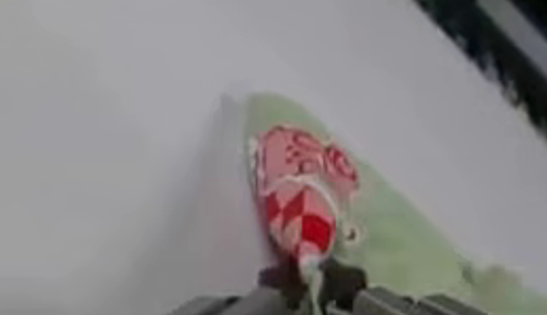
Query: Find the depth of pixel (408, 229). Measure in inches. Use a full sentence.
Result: The distance between the lens and pixel (408, 229) is 12.9 in.
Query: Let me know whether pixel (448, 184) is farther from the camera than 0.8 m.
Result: no
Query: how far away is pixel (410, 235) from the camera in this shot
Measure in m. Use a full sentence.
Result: In this image, the depth of pixel (410, 235) is roughly 0.323 m.
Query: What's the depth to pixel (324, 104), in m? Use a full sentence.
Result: The z-distance from the camera to pixel (324, 104) is 0.343 m.
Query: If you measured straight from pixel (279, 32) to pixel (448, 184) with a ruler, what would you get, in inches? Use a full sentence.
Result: Between pixel (279, 32) and pixel (448, 184), the distance is 5.3 in.
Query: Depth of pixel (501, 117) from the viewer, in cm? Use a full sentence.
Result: Looking through the camera, pixel (501, 117) is about 54.7 cm away.
